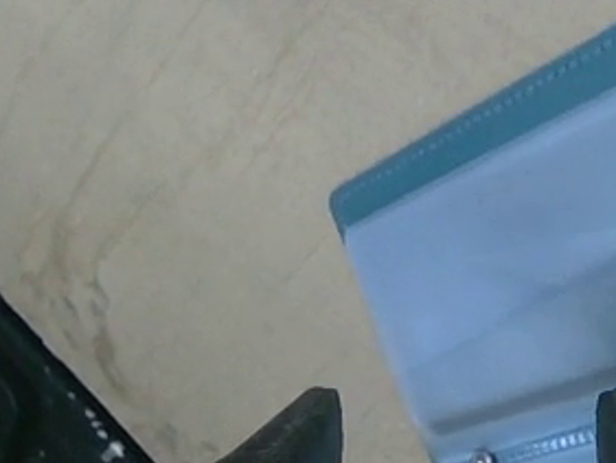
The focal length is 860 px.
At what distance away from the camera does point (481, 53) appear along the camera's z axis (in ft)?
0.664

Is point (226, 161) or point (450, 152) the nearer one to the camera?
point (450, 152)

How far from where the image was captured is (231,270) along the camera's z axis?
0.267 metres

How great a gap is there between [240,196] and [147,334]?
2.58 inches

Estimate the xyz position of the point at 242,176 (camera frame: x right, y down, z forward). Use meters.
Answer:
(-0.018, -0.015, 0.259)

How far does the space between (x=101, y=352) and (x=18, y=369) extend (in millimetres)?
44

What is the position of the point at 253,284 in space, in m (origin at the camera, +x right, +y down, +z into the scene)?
(-0.015, 0.016, 0.261)

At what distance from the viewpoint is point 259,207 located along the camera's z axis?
0.840 ft

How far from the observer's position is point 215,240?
10.62 inches

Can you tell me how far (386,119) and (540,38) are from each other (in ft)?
0.153

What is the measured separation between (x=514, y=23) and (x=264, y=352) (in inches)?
4.78

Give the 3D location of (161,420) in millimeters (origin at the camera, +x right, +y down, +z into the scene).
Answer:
(-48, 63, 297)

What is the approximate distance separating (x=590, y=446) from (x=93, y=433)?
7.69 inches

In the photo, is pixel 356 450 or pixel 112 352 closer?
pixel 356 450

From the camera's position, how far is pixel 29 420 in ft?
1.108

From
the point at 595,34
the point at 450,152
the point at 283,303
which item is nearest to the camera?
the point at 595,34

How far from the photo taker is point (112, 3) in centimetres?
28.8

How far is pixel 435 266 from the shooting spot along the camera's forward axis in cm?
20.6

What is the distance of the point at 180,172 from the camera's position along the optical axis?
0.276 m

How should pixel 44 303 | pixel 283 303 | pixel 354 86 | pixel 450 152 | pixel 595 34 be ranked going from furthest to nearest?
pixel 44 303, pixel 283 303, pixel 354 86, pixel 450 152, pixel 595 34

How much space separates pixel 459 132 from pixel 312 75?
0.050 m

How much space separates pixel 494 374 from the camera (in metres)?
0.199

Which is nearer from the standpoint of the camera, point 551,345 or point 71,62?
point 551,345
